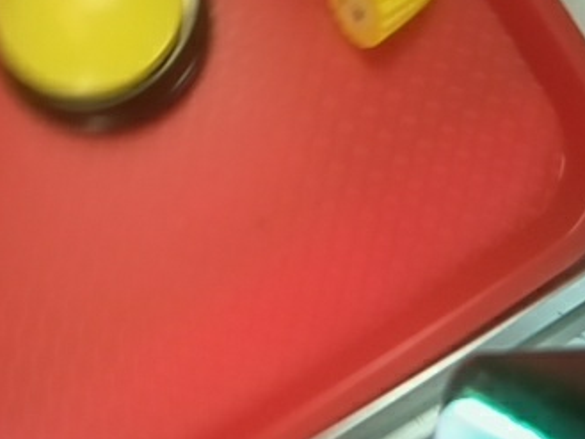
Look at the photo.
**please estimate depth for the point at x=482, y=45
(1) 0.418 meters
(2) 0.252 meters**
2

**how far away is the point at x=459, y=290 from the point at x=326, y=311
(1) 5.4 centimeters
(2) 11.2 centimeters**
1

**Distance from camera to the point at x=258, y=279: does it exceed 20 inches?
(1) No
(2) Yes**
1

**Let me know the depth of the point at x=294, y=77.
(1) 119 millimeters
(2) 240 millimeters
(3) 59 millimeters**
2

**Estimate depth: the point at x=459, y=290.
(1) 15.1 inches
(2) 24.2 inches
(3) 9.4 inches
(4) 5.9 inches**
3

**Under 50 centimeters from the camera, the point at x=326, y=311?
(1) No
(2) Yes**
2

